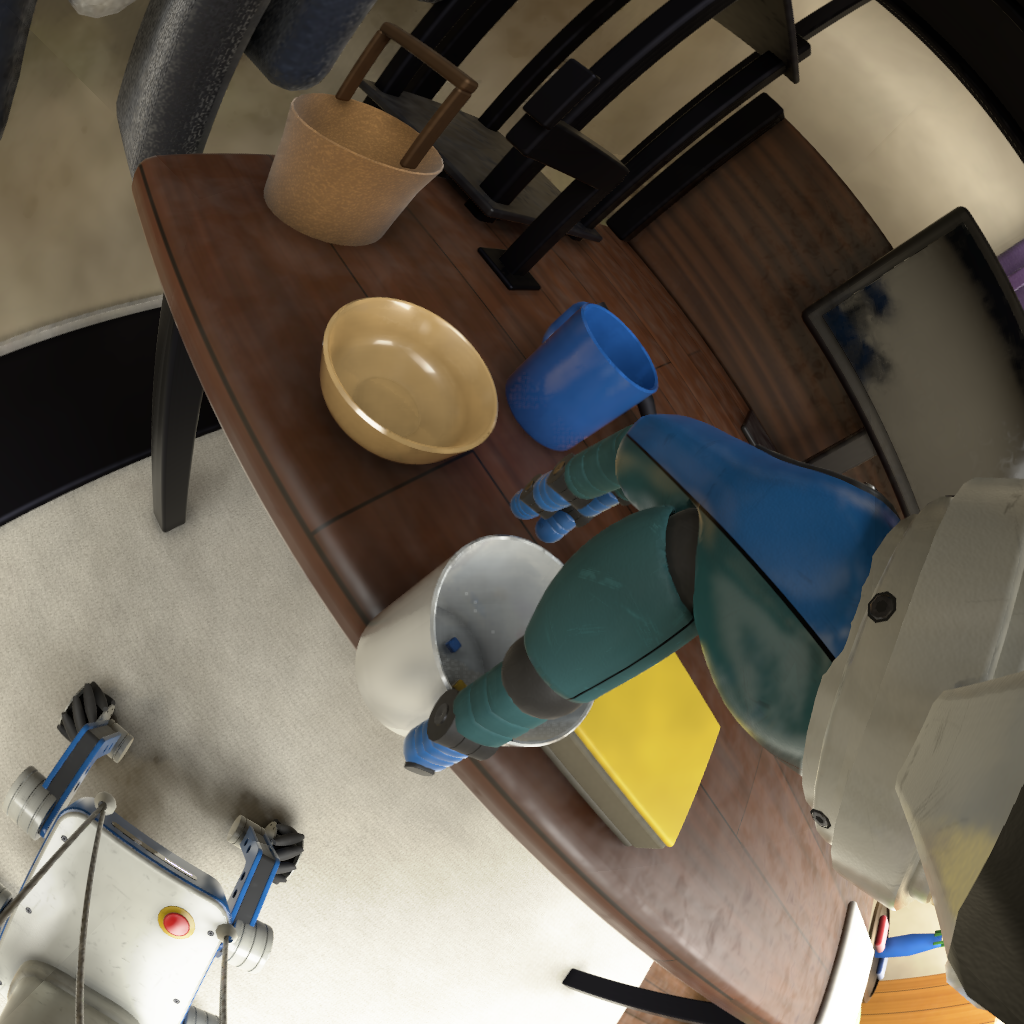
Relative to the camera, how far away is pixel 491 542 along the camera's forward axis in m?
0.188

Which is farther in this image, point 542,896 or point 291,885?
point 542,896

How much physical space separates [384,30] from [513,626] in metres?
0.478

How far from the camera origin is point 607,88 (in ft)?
1.200

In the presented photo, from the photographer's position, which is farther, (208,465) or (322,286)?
(208,465)

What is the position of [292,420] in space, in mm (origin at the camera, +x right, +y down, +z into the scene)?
(-129, -54, 247)

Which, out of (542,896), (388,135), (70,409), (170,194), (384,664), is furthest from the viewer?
(542,896)

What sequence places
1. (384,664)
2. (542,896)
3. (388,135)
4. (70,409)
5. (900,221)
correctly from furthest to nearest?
(900,221)
(542,896)
(70,409)
(388,135)
(384,664)

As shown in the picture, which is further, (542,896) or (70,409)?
(542,896)

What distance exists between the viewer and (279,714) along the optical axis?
775 millimetres

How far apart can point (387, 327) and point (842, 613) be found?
30.4cm

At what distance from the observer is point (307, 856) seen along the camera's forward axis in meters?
0.665

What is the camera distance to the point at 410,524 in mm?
273

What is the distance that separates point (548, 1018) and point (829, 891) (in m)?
0.907

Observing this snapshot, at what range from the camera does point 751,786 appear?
1.279ft

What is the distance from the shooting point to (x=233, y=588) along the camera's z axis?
2.696 ft

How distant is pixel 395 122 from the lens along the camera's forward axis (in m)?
0.332

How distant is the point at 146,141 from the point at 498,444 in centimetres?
57.6

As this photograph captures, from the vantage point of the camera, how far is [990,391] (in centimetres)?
53.8

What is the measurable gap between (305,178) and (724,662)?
1.316 ft

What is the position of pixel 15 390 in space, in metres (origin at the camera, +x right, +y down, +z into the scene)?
(-1.103, -0.270, 0.570)

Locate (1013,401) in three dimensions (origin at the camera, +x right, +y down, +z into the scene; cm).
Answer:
(100.0, -22.0, 50.8)

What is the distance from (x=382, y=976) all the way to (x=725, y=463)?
1157mm
